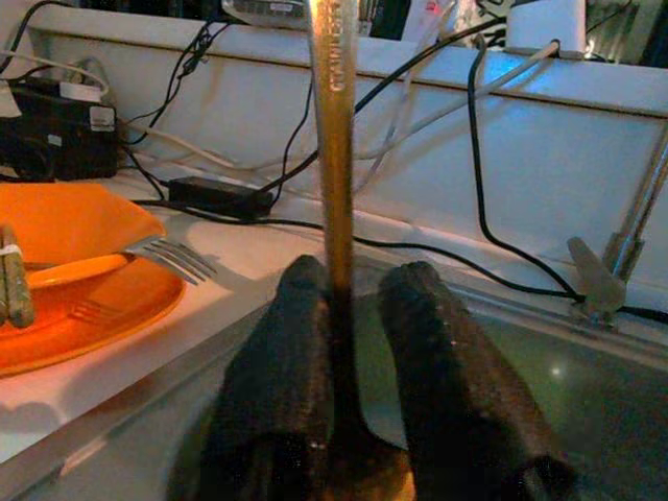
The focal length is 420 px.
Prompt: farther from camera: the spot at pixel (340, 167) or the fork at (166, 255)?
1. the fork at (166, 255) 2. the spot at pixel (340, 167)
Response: 1.

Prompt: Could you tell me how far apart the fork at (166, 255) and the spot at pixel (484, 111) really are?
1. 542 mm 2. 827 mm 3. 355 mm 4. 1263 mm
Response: 3.

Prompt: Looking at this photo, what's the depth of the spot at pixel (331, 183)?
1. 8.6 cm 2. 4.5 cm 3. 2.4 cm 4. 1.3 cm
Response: 1.

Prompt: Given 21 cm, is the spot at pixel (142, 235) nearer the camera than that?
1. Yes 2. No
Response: 2.

